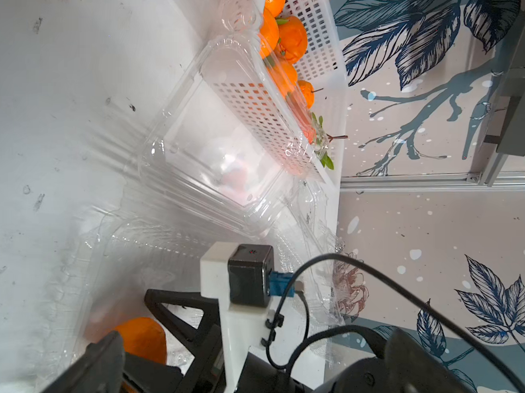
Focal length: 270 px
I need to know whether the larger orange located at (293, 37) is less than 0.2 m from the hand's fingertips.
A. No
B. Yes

A.

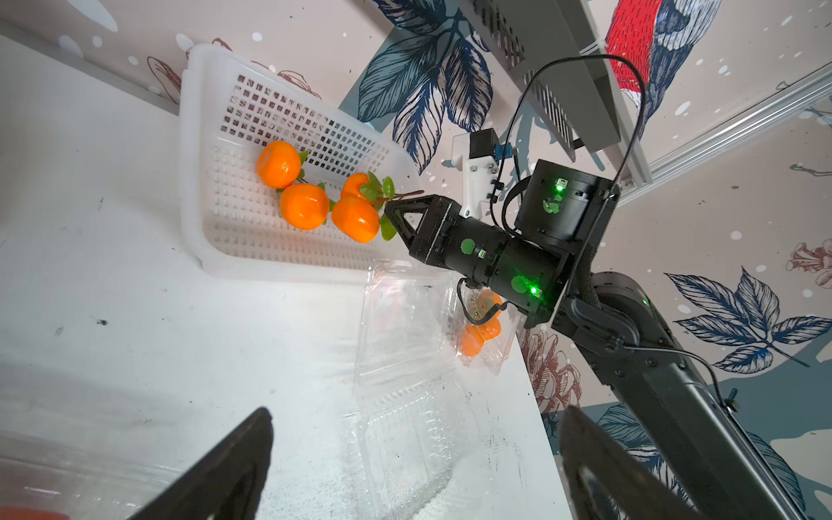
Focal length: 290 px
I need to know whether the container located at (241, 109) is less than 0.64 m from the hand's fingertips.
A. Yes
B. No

A.

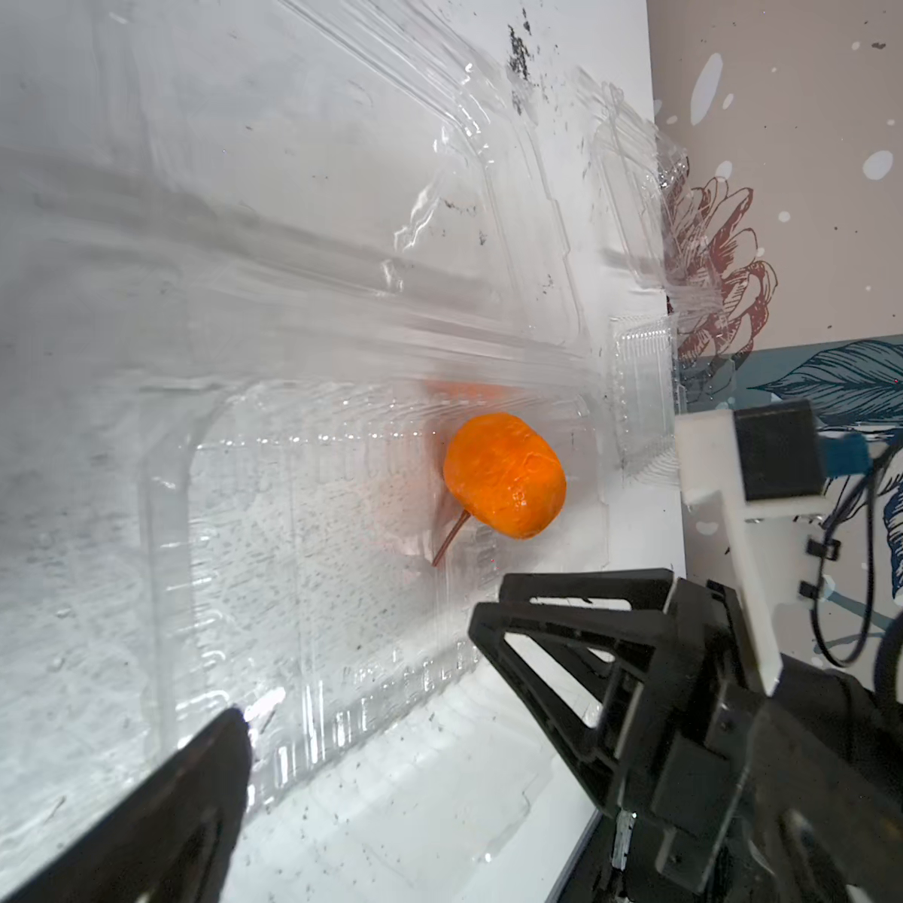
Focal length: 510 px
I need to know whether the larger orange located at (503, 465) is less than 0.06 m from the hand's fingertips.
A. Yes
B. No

B.

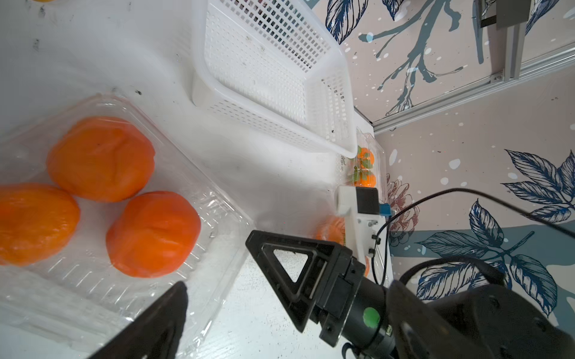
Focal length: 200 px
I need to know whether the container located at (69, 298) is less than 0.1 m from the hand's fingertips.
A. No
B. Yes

A.

